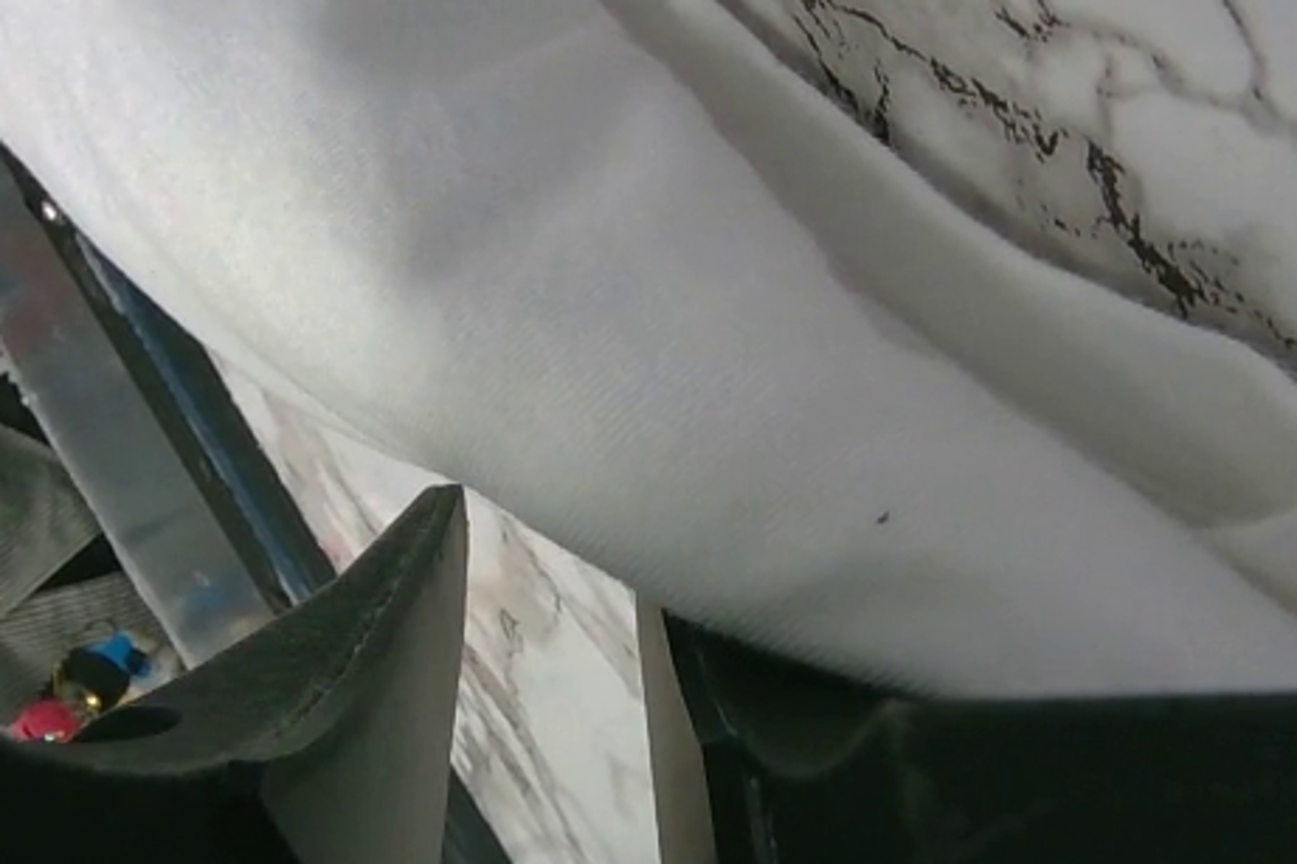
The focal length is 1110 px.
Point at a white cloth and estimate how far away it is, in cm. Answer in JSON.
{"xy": [637, 296], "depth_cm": 9.2}
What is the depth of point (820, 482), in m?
0.085
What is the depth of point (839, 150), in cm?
11.1
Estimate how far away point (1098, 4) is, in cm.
9.0
